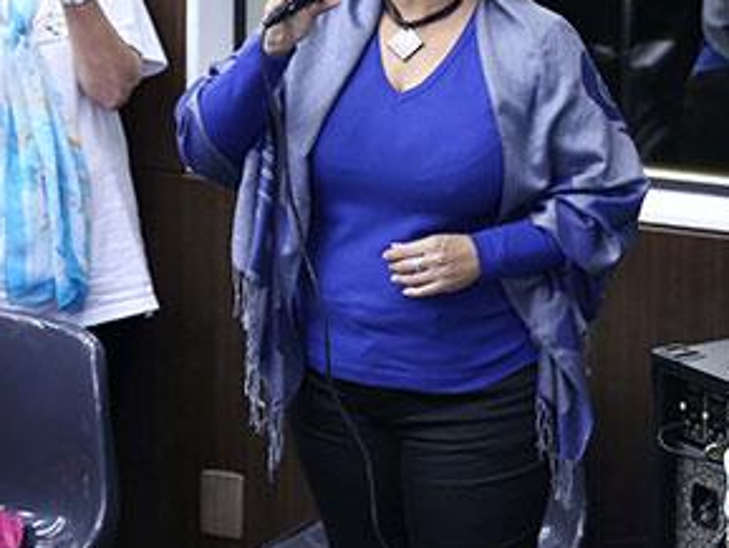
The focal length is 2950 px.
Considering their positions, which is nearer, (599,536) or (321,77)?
(321,77)

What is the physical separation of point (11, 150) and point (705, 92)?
114 cm

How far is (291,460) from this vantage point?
202 inches

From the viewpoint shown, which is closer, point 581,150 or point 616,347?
point 581,150

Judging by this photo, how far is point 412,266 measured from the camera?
153 inches

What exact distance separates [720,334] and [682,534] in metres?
0.43

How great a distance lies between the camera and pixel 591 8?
4.92m

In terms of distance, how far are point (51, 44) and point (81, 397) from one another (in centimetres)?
63

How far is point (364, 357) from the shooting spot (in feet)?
13.2

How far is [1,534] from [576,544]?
885mm

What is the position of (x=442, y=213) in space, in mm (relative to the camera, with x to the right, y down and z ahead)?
(105, -81, 3952)

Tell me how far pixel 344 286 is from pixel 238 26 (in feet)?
3.98

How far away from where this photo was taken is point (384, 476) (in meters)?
4.10

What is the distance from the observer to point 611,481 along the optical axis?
4.84m

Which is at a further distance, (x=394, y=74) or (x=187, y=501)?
(x=187, y=501)

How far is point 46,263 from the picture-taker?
484cm

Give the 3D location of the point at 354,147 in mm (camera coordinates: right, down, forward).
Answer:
(-13, -169, 3977)

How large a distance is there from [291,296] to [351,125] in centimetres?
27

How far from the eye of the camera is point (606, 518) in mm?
4848

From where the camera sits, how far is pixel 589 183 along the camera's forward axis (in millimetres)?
3974

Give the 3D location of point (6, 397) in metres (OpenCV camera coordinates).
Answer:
(-0.57, 0.20, 4.69)
